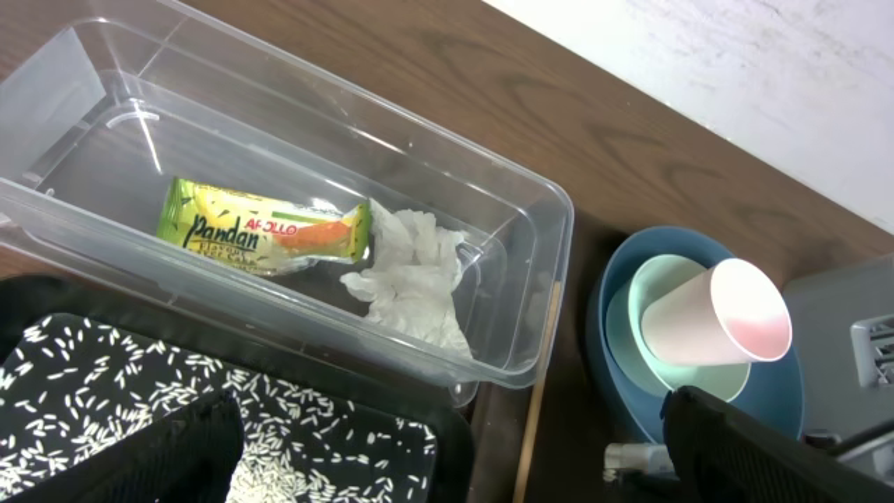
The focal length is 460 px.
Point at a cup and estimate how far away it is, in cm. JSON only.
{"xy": [718, 323], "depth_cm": 30.6}
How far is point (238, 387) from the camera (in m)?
0.272
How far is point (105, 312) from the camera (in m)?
0.261
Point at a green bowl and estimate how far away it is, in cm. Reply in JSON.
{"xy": [665, 271], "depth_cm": 36.9}
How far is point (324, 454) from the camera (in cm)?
27.5
